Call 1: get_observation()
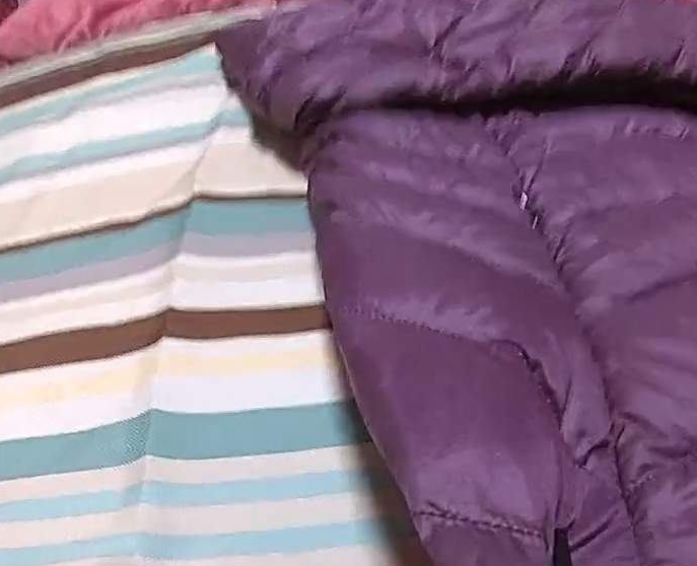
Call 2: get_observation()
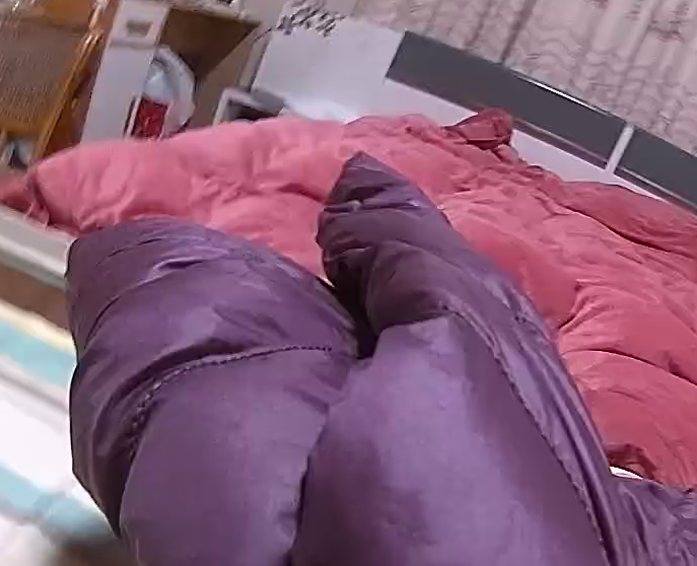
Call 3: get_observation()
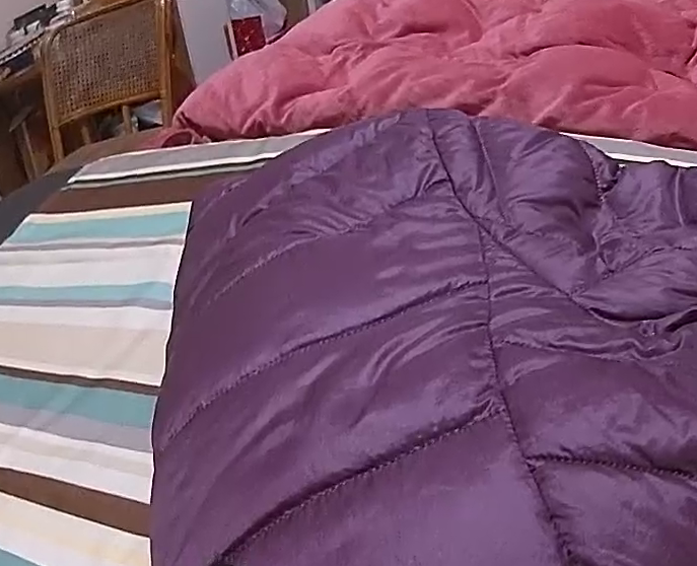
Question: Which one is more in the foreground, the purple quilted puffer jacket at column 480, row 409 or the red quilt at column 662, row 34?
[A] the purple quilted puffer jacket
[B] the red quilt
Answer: [A]

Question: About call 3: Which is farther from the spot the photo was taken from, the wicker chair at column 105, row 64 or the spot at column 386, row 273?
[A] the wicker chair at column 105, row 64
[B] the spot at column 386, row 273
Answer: [A]

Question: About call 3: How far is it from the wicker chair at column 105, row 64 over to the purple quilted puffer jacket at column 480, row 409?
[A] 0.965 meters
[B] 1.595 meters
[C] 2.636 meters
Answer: [B]

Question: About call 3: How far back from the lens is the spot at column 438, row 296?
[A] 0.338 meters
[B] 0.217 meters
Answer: [B]

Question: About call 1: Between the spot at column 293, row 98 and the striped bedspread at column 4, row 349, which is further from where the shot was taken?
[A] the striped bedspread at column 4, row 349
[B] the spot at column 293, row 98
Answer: [B]

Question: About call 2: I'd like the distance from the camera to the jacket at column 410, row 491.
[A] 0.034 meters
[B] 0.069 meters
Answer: [B]

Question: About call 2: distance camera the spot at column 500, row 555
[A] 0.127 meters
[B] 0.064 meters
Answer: [B]

